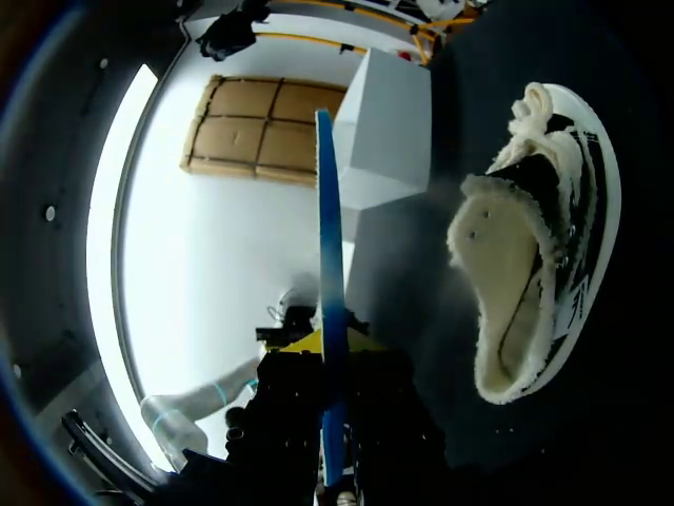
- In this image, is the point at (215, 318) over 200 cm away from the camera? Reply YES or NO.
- NO
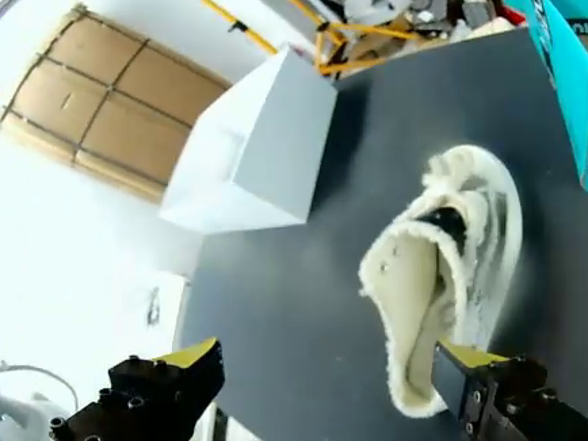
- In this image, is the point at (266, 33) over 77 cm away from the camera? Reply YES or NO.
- YES
